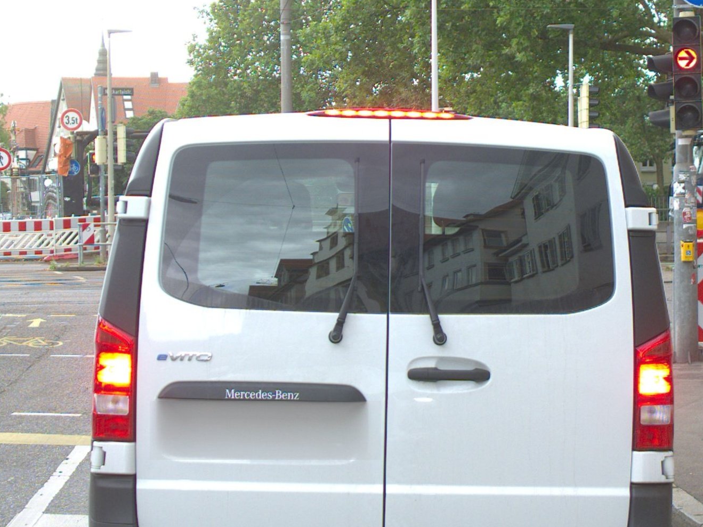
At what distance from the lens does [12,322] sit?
22.6 meters

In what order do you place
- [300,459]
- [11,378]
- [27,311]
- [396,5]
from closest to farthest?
[300,459] < [11,378] < [27,311] < [396,5]

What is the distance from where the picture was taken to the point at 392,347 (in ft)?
17.8

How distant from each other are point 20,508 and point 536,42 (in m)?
34.0

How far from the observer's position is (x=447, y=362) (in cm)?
544

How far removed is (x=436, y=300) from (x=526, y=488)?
630 millimetres

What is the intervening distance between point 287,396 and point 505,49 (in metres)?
44.8

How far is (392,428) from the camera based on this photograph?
5.47 metres

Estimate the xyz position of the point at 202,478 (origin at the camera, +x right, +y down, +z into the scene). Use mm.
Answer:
(-433, 623, 5326)

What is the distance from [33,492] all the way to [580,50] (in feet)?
132

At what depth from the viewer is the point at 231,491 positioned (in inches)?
214

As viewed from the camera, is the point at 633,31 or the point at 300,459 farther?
the point at 633,31

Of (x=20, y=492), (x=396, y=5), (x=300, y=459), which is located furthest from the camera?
(x=396, y=5)

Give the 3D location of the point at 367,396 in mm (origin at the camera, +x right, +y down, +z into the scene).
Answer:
(47, 392, 5442)

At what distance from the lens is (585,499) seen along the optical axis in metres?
5.48

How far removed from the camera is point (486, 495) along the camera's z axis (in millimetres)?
5474

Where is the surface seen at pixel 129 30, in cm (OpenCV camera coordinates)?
(-488, -512, 4029)

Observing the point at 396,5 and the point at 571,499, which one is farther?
the point at 396,5

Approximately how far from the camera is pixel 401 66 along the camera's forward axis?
48.9 metres

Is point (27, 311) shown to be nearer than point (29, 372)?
No

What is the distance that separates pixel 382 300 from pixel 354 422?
0.38 metres

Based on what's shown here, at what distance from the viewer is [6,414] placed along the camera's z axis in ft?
43.8

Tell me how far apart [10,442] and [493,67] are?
39060mm
